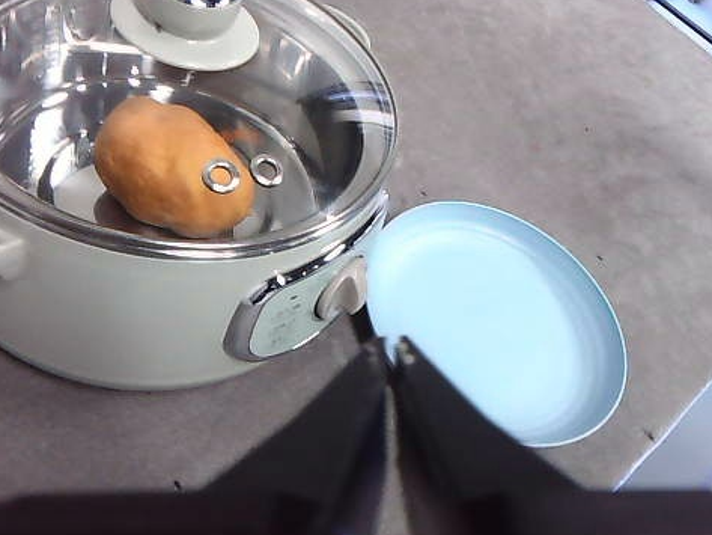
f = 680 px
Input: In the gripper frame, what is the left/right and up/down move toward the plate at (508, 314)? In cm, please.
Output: 8.7 cm right, then 16.9 cm down.
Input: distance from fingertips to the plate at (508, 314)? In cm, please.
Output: Approximately 38.4 cm.
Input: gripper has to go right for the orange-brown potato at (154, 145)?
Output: no
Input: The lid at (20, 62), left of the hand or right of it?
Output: Left!
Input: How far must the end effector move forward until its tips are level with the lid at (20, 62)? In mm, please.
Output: 258 mm forward.
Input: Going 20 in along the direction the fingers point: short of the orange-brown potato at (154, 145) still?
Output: no
